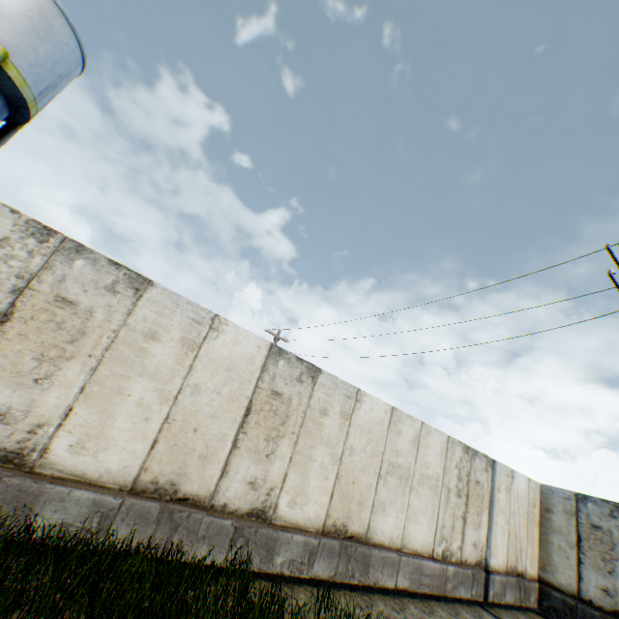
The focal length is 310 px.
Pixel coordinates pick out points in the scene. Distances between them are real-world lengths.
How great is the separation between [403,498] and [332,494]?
2226 mm

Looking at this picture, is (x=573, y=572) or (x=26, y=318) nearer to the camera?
(x=26, y=318)

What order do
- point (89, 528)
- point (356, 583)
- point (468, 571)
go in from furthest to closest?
point (468, 571)
point (356, 583)
point (89, 528)

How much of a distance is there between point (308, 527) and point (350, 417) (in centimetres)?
223

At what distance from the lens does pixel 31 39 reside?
1005cm

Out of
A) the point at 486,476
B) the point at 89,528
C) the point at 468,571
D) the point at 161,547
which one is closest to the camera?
the point at 89,528

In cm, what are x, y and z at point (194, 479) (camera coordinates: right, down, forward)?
(-184, 272, 496)

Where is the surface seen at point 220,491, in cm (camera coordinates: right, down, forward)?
(-149, 303, 514)

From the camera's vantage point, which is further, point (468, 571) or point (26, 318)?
point (468, 571)

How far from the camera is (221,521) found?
5039mm

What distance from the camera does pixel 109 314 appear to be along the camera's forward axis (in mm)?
4672

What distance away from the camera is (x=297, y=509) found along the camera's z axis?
586 centimetres

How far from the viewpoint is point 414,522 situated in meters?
7.48

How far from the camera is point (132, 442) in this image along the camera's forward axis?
15.0 ft

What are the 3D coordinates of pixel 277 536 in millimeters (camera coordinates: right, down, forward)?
(-577, 4042, 5516)

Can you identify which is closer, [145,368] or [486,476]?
[145,368]

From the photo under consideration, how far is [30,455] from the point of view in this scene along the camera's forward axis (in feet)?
13.0

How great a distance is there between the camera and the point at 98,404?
4.42 meters

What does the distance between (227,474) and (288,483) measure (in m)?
1.25

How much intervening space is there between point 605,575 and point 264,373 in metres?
12.0

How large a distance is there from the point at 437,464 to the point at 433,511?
1.10 m

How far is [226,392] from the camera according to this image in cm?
547

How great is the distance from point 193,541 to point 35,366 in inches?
136
